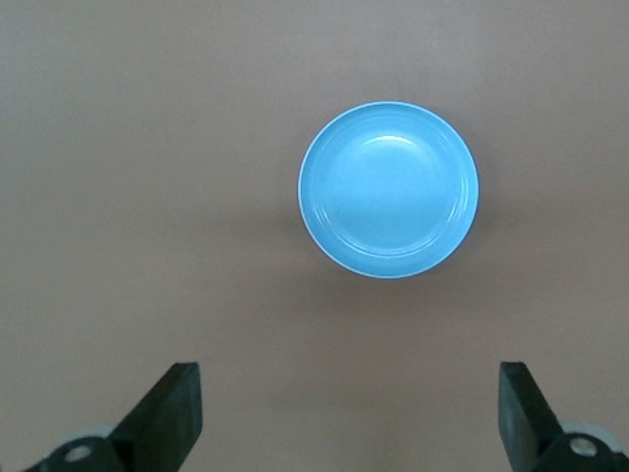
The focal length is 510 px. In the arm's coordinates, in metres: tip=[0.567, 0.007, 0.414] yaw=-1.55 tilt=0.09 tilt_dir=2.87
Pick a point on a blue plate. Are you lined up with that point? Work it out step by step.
Blue plate: pixel (389, 177)
Going straight down, the gripper lands at: (383, 174)
Gap right in the image ≈ 0.006 m
Gap up in the image ≈ -0.003 m
Image right, in the arm's axes = (cos(yaw), sin(yaw)) = (cos(-1.55), sin(-1.55)) = (0.021, -1.000)
Image up, in the arm's axes = (-sin(yaw), cos(yaw)) = (1.000, 0.021)
Move = gap right × image right + gap up × image up = 0.006 × (0.021, -1.000) + (-0.003) × (1.000, 0.021) = (-0.003, -0.006) m
Target = tip + move = (0.567, 0.007) + (-0.003, -0.006) = (0.564, 0.001) m
Distance to move = √((-0.003)² + (-0.006)²) = 0.007 m
Lined up (within 0.02 m)? 0.007 < 0.02, so yes
